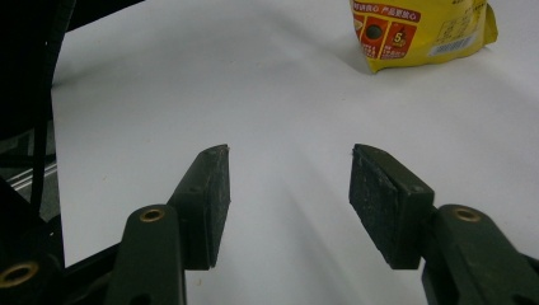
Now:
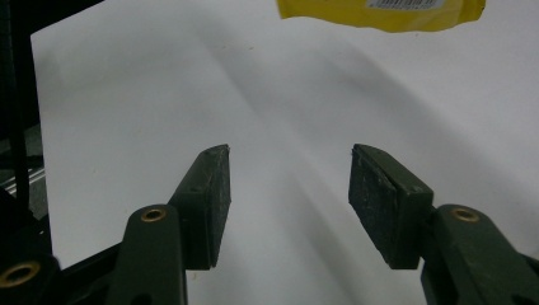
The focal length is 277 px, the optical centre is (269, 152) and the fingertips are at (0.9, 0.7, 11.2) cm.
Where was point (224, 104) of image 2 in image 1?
[228, 112]
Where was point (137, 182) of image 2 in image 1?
[143, 186]
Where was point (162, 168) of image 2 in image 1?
[166, 173]
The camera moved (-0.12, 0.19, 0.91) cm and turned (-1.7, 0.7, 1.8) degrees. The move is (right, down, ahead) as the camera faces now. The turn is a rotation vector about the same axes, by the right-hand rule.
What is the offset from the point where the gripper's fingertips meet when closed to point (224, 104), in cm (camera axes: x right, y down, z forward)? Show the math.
In image 1: (228, 112)
Lens distortion: small
Without the rotation = (228, 112) rotated by (1.7, -0.7, -1.8) degrees = (223, 105)
Disparity in x = 223 - 224 = -1 px, too small to triangulate
Depth ~ 20.3 cm
Right of the camera = (x - centre x) * depth / focal length = (224 - 269) * 20.3 / 277 = -3.3 cm
Down from the camera = (y - centre y) * depth / focal length = (104 - 152) * 20.3 / 277 = -3.5 cm
Offset = (right, down, depth) - fingertips = (-3.3, -3.5, 20.3) - (0.9, 0.7, 11.2) = (-4.2, -4.2, 9.1) cm
Between the fingers? no
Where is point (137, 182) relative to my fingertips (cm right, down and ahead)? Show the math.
In image 1: (143, 186)
Lens distortion: small
Without the rotation = (143, 186) rotated by (1.7, -0.7, -1.8) degrees = (140, 182)
Disparity in x = 140 - 137 = 3 px, too small to triangulate
Depth ~ 17.8 cm
Right of the camera = (x - centre x) * depth / focal length = (137 - 269) * 17.8 / 277 = -8.5 cm
Down from the camera = (y - centre y) * depth / focal length = (182 - 152) * 17.8 / 277 = 1.9 cm
Offset = (right, down, depth) - fingertips = (-8.5, 1.9, 17.8) - (0.9, 0.7, 11.2) = (-9.4, 1.2, 6.6) cm
Between the fingers? no
